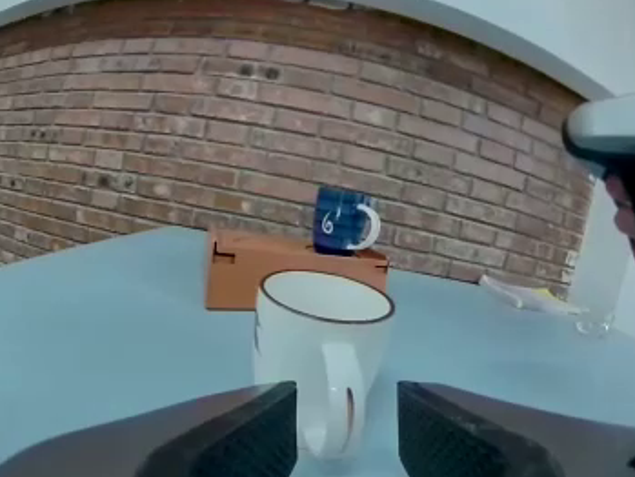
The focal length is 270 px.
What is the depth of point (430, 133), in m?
0.672
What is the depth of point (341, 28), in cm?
60.5
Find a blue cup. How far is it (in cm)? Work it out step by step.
Pixel: (344, 223)
Opposite edges: (313, 220), (379, 220)
Apparent span = 379 - 313 = 66 px
True span ≈ 8.7 cm
Depth = focal length × true span / apparent span = 270 × 8.7 / 66 = 35.6 cm
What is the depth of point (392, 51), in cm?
62.5
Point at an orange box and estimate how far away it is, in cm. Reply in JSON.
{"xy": [288, 259], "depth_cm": 31.5}
